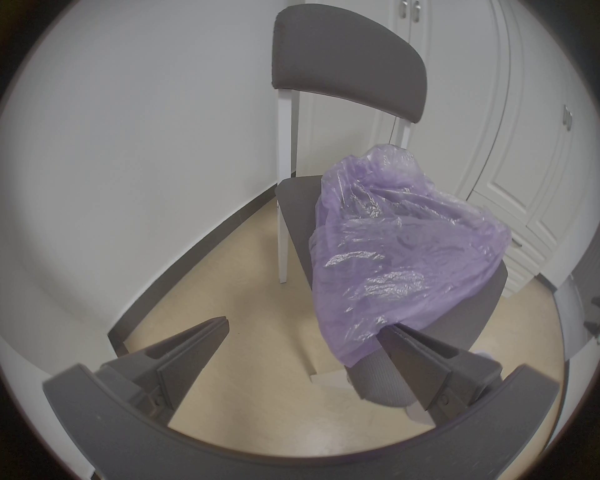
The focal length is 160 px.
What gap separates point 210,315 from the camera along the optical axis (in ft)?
1.66

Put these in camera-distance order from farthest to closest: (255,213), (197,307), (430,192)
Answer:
(255,213) > (197,307) > (430,192)

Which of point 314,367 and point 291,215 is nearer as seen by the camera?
point 291,215

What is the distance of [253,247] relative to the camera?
759 millimetres

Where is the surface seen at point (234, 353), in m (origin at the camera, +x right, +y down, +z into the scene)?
(-0.206, 0.358, 0.427)

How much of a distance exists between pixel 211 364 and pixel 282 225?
1.604 feet

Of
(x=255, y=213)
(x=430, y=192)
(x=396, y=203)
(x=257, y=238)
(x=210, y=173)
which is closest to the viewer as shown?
(x=396, y=203)

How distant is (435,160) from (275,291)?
2.649ft

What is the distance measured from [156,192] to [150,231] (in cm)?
13.0

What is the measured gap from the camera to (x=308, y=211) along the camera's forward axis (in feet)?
0.75

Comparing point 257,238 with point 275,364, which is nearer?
point 275,364

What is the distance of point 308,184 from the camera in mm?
292

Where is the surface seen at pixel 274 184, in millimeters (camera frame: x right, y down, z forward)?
(-168, -375, 1030)

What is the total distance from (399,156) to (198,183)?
2.128 ft

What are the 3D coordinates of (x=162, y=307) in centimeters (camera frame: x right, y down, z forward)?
(-54.4, 26.5, 49.2)

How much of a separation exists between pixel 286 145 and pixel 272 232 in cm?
58.6

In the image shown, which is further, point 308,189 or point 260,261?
point 260,261

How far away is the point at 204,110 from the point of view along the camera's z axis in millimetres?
424

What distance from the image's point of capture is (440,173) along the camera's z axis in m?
0.48

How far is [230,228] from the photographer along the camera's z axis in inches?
31.76

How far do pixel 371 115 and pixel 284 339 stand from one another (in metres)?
0.86

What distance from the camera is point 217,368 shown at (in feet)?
1.26

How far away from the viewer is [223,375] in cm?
37.4
